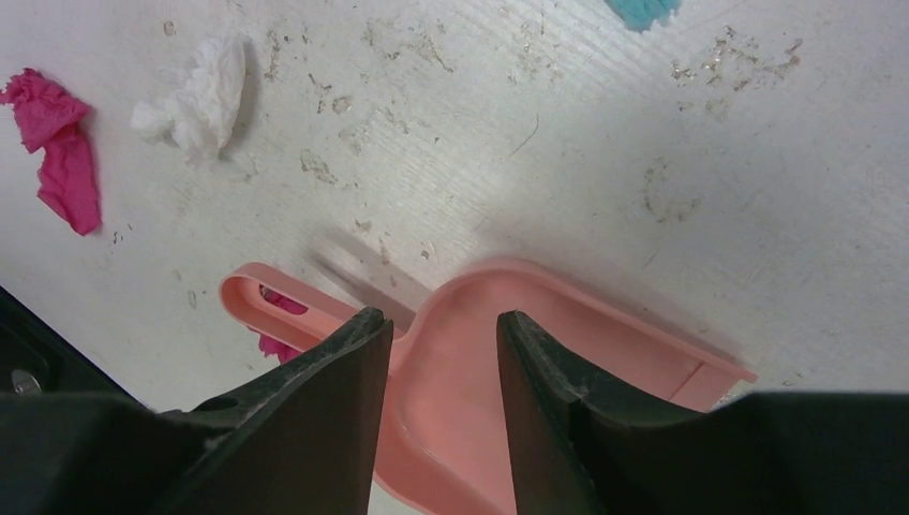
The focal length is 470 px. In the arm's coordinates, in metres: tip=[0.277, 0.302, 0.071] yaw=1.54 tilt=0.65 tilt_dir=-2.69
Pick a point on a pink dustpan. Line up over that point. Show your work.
Pink dustpan: at (443, 466)
Where the gripper would land: (488, 260)
Gap right in the image ~ -0.021 m
Gap up in the image ~ -0.118 m
Image right, in the arm's axes = (cos(yaw), sin(yaw)) = (cos(1.54), sin(1.54)) = (0.031, 1.000)
Image up, in the arm's axes = (-sin(yaw), cos(yaw)) = (-1.000, 0.031)
Move = gap right * image right + gap up * image up = -0.021 * (0.031, 1.000) + (-0.118) * (-1.000, 0.031) = (0.117, -0.025) m
New position = tip + move = (0.277, 0.302) + (0.117, -0.025) = (0.394, 0.277) m
Distance to move = sqrt(0.117**2 + (-0.025)**2) = 0.120 m
Lined up before the move (within 0.02 m)? 0.120 >= 0.02, so no
